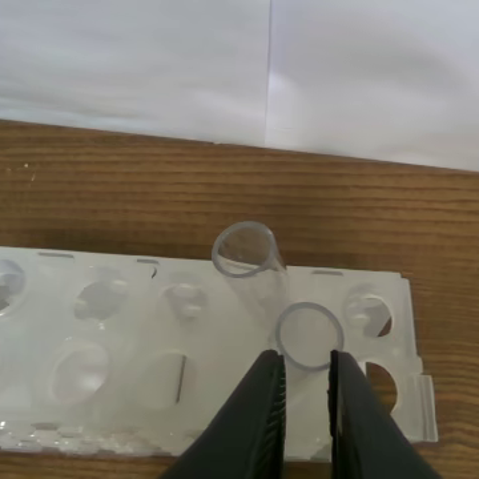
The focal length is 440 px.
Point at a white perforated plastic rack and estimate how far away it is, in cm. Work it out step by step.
Pixel: (128, 337)
Edges: (159, 258), (159, 453)
Size in the image = 453 - 258 = 195 px
Real size ≈ 6.0 cm
Depth = focal length · real size / size in the image = 440 · 6.0 / 195 = 13.5 cm
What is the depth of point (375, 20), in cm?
22.1
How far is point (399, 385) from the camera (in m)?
0.135
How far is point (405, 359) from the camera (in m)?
0.138
